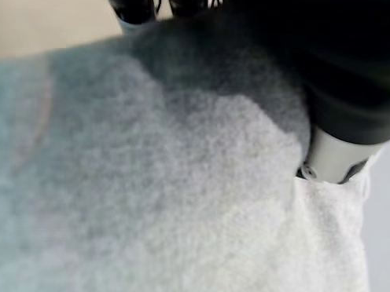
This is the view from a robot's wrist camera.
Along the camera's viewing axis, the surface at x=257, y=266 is 0.078 meters out.
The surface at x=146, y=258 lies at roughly 0.068 meters from the camera.
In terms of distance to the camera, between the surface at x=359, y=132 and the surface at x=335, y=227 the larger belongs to the surface at x=335, y=227.
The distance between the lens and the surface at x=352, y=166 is 0.085 meters.
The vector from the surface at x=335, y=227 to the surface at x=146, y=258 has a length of 0.084 meters.
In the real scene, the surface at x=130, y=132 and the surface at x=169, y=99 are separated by 0.015 meters, point to point.
